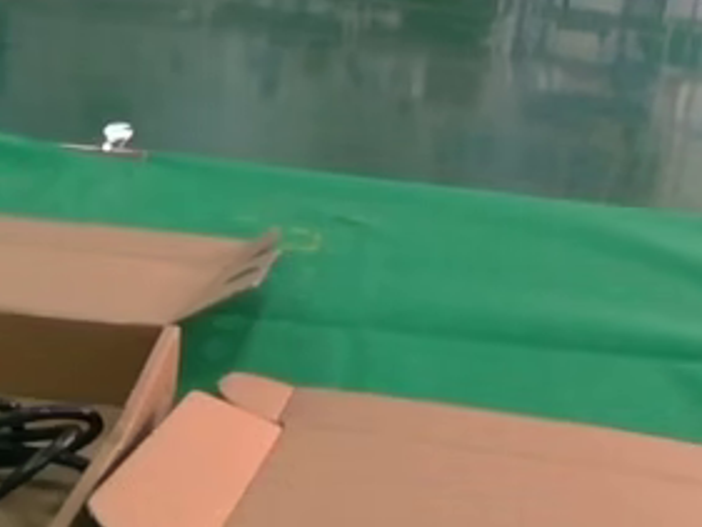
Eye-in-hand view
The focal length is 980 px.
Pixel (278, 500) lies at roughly 426 mm from the camera.
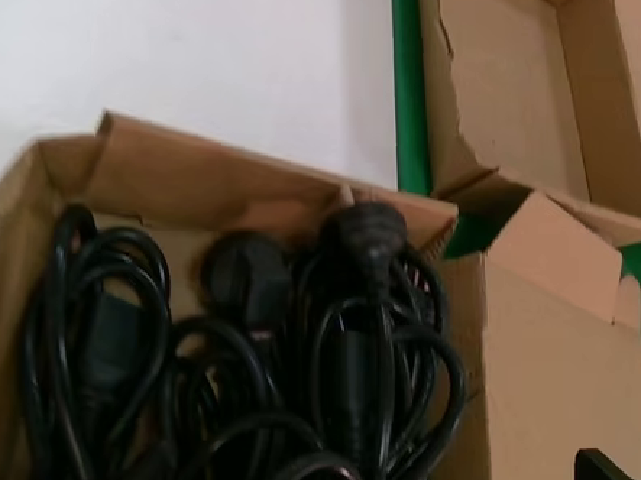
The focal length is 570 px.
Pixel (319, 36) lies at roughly 341 mm from the camera.
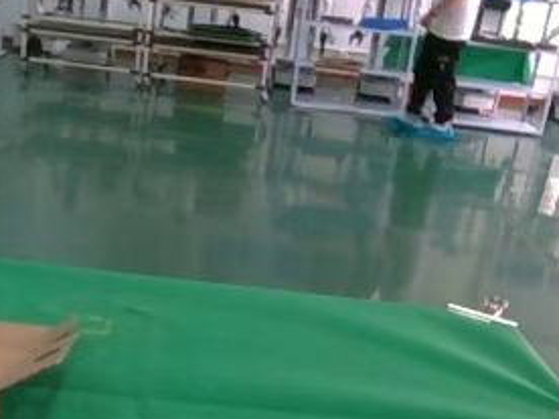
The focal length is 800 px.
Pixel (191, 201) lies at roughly 3637 mm from the camera.
